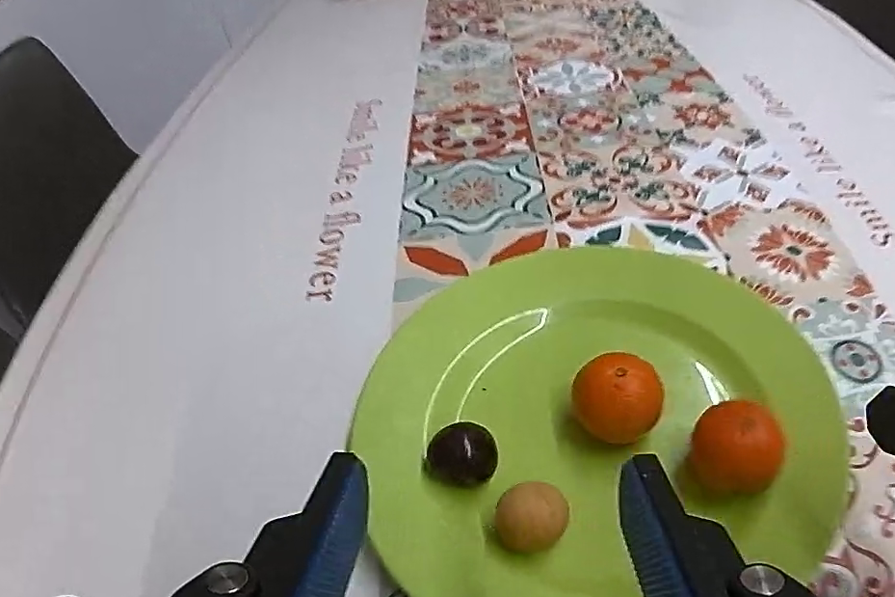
Please state which is smaller in reality, the small orange at (615, 393) or the dark fruit at (460, 454).
a. the small orange
b. the dark fruit
Answer:
b
If the dark fruit at (460, 454) stays put, which way does the small orange at (615, 393) go to reach it, right or left?
a. right
b. left
Answer:
b
If someone slid the green plate at (491, 350) over to the dark fruit at (460, 454), would it travel up or down in the frame?
a. down
b. up
Answer:
a
